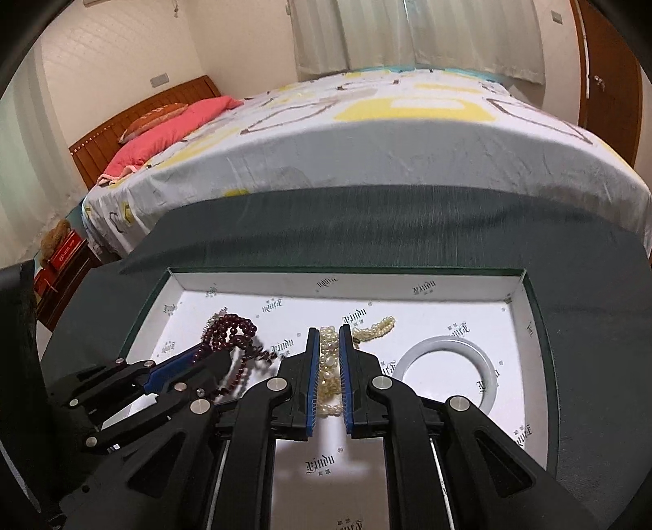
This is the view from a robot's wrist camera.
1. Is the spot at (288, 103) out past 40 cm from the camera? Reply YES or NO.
YES
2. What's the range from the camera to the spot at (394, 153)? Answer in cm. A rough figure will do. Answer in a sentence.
It's 31 cm away.
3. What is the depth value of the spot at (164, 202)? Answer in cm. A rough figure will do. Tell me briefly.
Roughly 53 cm from the viewpoint.
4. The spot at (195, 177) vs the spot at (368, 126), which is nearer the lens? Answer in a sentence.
I'd say the spot at (368, 126).
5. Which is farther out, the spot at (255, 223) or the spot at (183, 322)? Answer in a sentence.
The spot at (255, 223) is farther.
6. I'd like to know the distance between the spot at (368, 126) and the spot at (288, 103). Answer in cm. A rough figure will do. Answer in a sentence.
They're about 55 cm apart.
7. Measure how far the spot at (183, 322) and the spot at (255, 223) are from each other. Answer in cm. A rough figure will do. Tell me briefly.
Close to 17 cm.
